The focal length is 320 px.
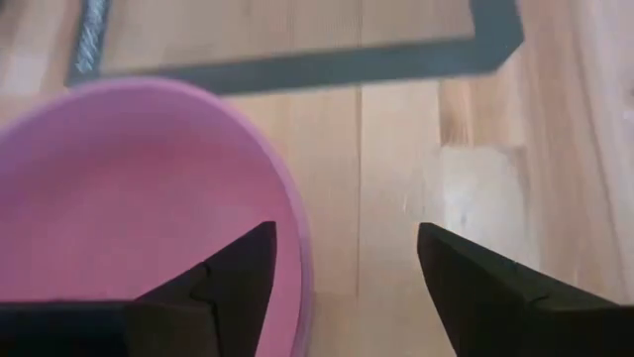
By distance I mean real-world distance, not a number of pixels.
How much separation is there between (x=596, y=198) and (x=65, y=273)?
273mm

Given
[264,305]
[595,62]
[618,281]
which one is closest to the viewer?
[264,305]

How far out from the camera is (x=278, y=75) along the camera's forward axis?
196 mm

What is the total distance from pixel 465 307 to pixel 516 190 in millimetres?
107

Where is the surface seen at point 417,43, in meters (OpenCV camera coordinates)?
(0.059, -0.081, 0.189)

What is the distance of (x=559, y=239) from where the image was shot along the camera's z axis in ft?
0.49

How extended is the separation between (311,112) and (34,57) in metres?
0.21

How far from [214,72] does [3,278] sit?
6.07 inches

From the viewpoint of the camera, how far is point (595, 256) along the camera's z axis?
147 mm

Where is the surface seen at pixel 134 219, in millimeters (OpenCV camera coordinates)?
(-101, 22, 175)

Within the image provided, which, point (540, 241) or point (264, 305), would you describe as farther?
point (540, 241)

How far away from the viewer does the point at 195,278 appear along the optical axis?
6.6 cm

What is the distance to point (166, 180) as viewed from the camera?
17.6 cm

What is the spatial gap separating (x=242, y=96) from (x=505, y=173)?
153 millimetres

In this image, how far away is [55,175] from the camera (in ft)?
0.53

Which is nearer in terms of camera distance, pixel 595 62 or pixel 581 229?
pixel 581 229

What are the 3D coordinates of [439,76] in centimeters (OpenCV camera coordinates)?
(6.9, -5.9, 18.2)

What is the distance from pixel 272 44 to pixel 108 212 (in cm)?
13.8

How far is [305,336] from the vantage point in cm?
15.3

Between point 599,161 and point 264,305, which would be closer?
point 264,305

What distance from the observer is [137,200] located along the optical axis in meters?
0.18

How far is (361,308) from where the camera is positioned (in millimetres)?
154

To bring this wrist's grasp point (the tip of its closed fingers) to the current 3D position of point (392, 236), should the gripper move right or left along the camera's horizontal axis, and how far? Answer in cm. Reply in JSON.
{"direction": "right", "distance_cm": 2.7}

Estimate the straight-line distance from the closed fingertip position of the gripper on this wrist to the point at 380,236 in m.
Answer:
0.06

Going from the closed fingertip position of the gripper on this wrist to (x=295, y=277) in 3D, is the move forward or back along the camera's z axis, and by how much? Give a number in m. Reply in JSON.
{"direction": "forward", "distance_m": 0.049}

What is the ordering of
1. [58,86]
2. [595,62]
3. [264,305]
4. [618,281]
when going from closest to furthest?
1. [264,305]
2. [618,281]
3. [595,62]
4. [58,86]

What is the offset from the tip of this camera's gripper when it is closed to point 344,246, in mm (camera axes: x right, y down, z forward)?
(3, 15, 54)
